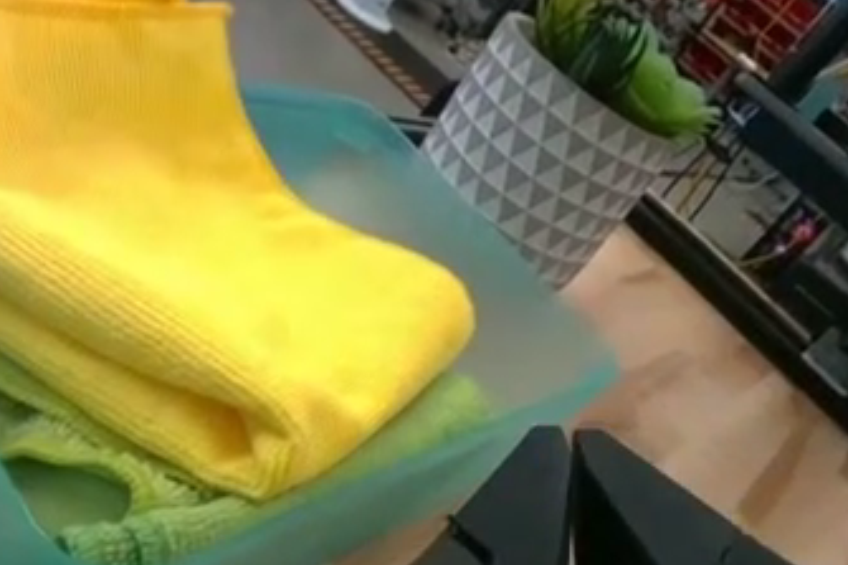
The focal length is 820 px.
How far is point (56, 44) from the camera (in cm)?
24.3
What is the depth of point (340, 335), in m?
0.238
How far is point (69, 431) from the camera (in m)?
0.189
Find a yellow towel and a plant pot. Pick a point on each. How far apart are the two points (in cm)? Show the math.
Yellow towel: pixel (13, 100), depth ≈ 22.8 cm
Plant pot: pixel (535, 150), depth ≈ 45.6 cm
Difference in the image plane ≈ 16.0 cm
Depth difference = 45.6 − 22.8 = 22.8 cm
Straight-line distance = √(difference in the image plane² + depth difference²) = √(16.0² + 22.8²) = 27.9 cm
